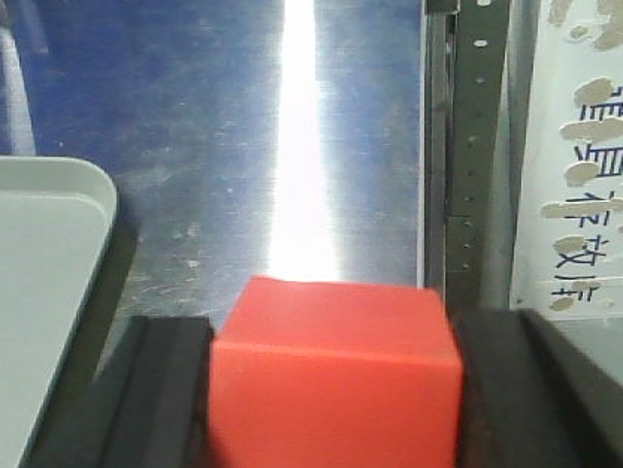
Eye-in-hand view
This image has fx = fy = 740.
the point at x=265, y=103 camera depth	375 millimetres.
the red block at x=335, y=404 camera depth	100 millimetres.
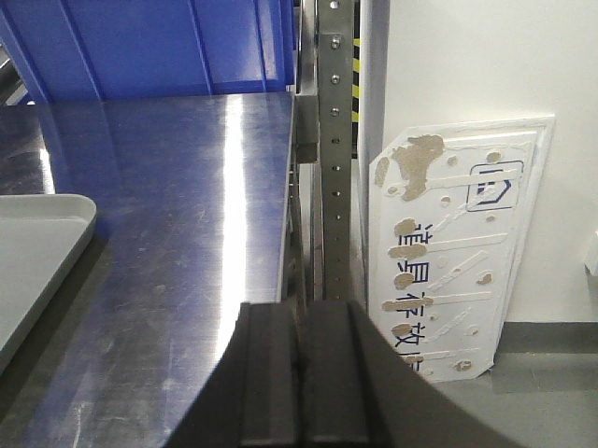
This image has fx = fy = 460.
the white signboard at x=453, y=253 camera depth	922 millimetres.
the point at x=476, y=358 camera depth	1077 millimetres.
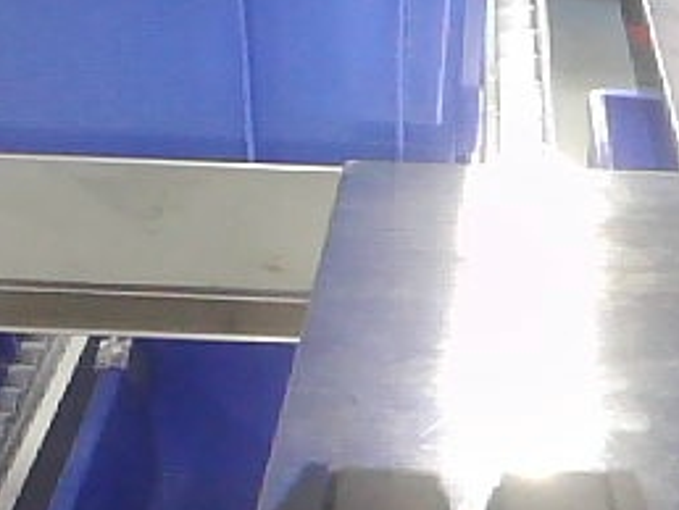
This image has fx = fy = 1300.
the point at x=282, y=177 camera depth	570 millimetres.
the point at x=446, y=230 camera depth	489 millimetres.
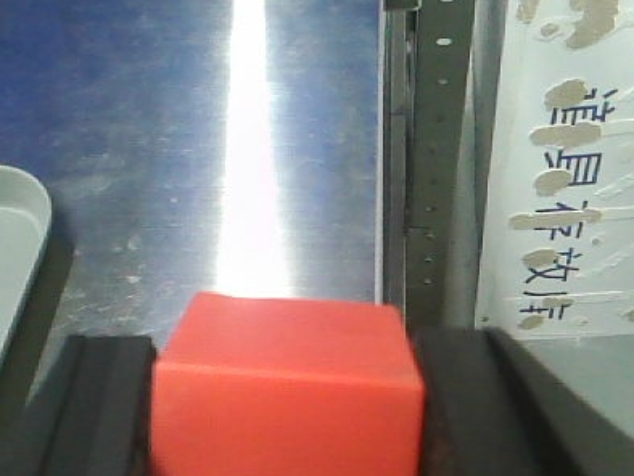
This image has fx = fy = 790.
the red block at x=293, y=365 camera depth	100 millimetres.
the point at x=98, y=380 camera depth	101 millimetres.
